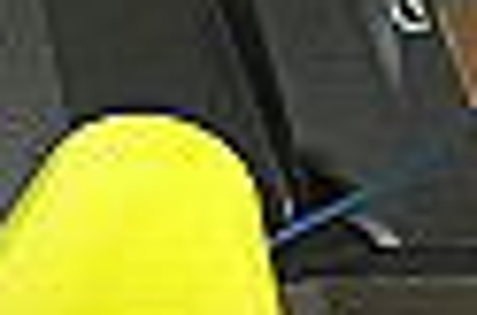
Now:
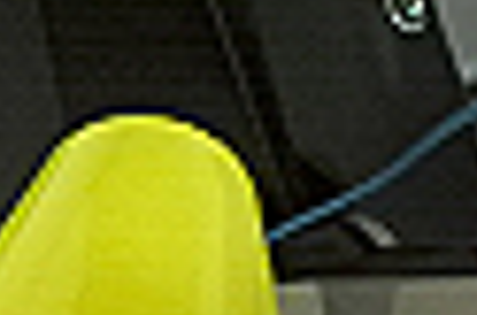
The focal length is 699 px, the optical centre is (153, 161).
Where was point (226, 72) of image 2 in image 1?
[227, 71]
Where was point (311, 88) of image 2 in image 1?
[315, 89]
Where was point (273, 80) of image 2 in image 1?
[277, 81]
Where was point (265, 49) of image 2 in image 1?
[269, 50]
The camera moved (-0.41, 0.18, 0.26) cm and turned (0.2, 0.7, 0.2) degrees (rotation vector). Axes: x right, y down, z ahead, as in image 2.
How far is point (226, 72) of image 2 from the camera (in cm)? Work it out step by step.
In image 1: (227, 71)
Lens distortion: small
Corrected for the turn = (227, 71) rotated by (-0.2, -0.7, -0.2) degrees = (218, 73)
Shift in x = 218 - 226 = -8 px, too small to triangulate
Depth ≈ 61.0 cm
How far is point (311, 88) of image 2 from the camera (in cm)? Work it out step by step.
In image 1: (315, 89)
Lens distortion: small
Corrected for the turn = (315, 89) rotated by (-0.2, -0.7, -0.2) degrees = (306, 91)
Shift in x = 306 - 311 = -5 px, too small to triangulate
Depth ≈ 60.0 cm
